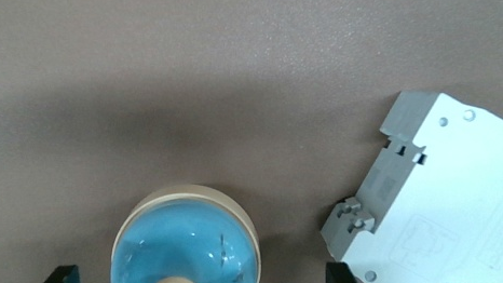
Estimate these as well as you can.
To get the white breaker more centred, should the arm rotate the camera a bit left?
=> no
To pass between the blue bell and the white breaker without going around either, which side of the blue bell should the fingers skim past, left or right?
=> right
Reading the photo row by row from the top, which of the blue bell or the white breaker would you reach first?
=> the white breaker
